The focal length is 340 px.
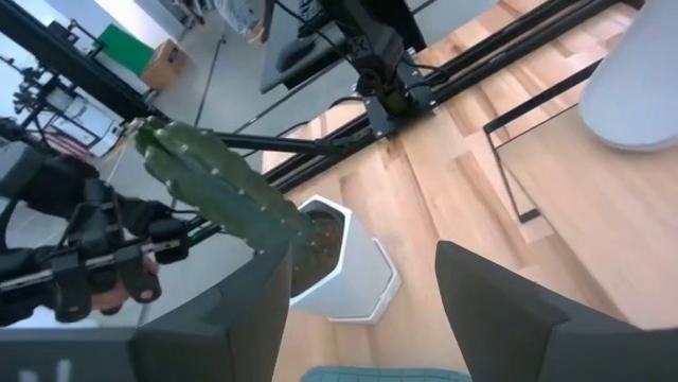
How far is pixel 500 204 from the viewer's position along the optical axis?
461 millimetres

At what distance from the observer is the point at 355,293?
413 millimetres

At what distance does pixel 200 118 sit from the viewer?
4.168m

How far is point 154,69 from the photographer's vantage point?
5724mm

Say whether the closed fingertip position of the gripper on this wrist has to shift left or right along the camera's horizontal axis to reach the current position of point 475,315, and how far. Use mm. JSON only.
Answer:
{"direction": "right", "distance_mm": 23}

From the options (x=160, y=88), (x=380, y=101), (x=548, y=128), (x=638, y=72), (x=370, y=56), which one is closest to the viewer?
(x=638, y=72)

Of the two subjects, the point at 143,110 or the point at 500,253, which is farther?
the point at 143,110

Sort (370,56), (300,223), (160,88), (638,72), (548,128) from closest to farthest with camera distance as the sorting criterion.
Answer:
(638,72) → (548,128) → (300,223) → (370,56) → (160,88)

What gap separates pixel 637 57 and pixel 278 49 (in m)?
0.946

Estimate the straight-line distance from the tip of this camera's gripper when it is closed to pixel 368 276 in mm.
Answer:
328

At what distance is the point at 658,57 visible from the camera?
233mm

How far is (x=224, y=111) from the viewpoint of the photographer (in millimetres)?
3856

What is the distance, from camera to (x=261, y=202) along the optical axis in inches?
12.88

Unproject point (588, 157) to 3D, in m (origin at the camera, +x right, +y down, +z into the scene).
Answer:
(0.206, -0.030, 0.279)

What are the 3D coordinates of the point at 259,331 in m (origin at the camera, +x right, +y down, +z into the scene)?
(-0.016, 0.028, 0.071)

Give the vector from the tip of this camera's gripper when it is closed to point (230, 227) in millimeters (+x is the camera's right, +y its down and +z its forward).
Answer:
(-110, 12, 214)

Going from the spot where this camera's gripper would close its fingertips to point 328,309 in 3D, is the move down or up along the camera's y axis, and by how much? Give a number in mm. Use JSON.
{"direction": "down", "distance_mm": 121}

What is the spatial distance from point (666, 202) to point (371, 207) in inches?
15.47

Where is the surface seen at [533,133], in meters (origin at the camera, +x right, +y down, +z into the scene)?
(0.182, -0.057, 0.316)

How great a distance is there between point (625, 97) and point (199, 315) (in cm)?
31.6

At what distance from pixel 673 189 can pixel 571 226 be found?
2.60 inches

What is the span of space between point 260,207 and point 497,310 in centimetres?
27.5

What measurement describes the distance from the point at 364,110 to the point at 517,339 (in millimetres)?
706

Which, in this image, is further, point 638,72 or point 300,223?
point 300,223

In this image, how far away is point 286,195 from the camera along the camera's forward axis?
0.748 meters

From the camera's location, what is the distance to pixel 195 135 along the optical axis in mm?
288

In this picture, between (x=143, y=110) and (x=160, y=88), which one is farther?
(x=160, y=88)
